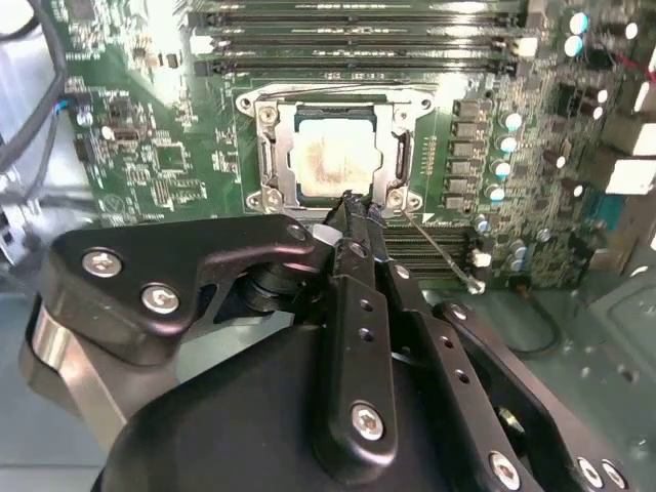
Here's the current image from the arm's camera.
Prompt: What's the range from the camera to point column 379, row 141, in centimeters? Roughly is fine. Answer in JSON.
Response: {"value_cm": 21}

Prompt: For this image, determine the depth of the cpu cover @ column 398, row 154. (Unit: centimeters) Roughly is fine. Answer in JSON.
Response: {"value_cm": 22}

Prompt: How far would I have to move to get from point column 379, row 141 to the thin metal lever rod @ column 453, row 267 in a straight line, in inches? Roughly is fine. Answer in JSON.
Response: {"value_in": 4}

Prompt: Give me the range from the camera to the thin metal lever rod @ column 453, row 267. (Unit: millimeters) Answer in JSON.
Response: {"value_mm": 247}

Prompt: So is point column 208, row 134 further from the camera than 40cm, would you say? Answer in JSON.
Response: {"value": false}

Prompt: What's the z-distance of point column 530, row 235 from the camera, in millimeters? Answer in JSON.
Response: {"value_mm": 249}

